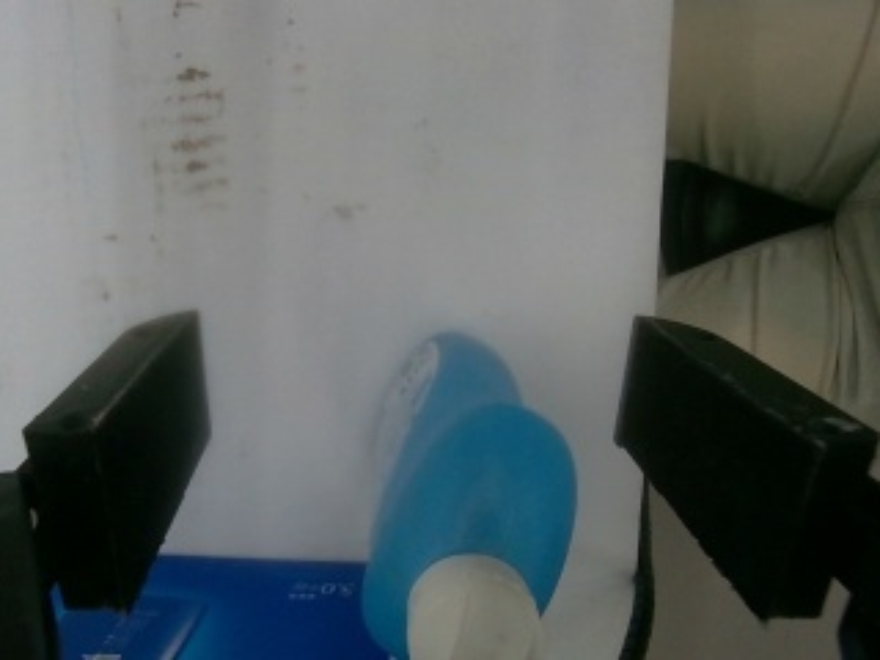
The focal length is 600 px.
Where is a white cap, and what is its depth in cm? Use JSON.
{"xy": [474, 620], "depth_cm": 13.7}
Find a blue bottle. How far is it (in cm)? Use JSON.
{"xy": [474, 523], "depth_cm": 15.7}
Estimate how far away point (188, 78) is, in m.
0.304
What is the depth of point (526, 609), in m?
0.139
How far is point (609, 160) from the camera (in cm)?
30.1
